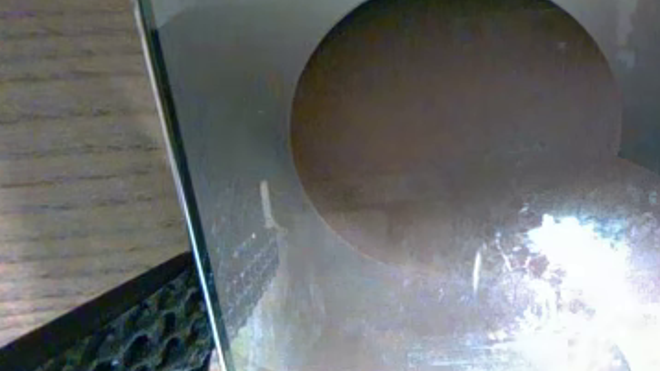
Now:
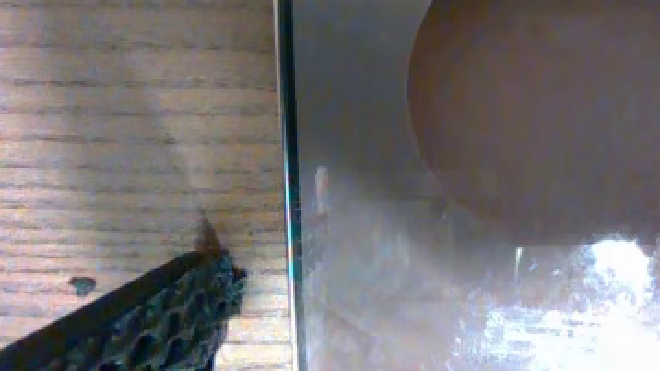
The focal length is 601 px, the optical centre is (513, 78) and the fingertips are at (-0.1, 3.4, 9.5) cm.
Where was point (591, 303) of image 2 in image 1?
[501, 320]
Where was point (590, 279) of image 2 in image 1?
[496, 299]
